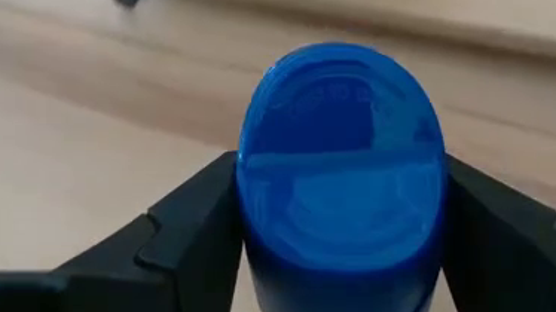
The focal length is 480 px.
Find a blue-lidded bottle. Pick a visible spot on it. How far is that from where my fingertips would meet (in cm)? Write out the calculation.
Where the fingertips would meet: at (341, 169), depth ≈ 10.9 cm
Blue-lidded bottle: at (339, 167), depth ≈ 9.0 cm
Forward = object depth − fingertip depth = 9.0 − 10.9 = -1.9 cm
Right of the fingertips ≈ -0.2 cm
Down from the fingertips ≈ -0.4 cm
Straight-line distance = √(forward² + right² + down²) = √((-1.9)² + (-0.2)² + (-0.4)²) = 2.0 cm
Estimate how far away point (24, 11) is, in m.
0.34
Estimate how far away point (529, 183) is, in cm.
22.3
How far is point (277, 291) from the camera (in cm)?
8.9
